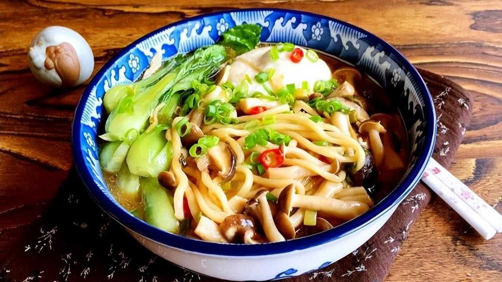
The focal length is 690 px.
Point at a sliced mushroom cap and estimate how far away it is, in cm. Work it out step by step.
Position in the image: (240, 229)
Opposite edges: (221, 222), (261, 239)
Size in the image = √((261 − 221)² + (239 − 222)²) = 43 px
Real size ≈ 2.0 cm
Distance from the camera = focal length × real size ÷ size in the image = 690 × 2.0 ÷ 43 = 32.1 cm
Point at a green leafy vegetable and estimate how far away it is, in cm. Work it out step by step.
Position in the image: (162, 88)
Opposite edges: (107, 132), (223, 47)
Size in the image = √((223 − 107)² + (132 − 47)²) = 144 px
Real size ≈ 8.0 cm
Distance from the camera = focal length × real size ÷ size in the image = 690 × 8.0 ÷ 144 = 38.3 cm
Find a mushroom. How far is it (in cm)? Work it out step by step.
Position in the image: (320, 204)
Opposite edges: (278, 198), (367, 210)
Size in the image = √((367 − 278)² + (210 − 198)²) = 90 px
Real size ≈ 4.3 cm
Distance from the camera = focal length × real size ÷ size in the image = 690 × 4.3 ÷ 90 = 33.0 cm
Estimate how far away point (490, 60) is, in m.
0.485
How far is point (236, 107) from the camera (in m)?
0.388
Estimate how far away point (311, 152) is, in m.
0.366
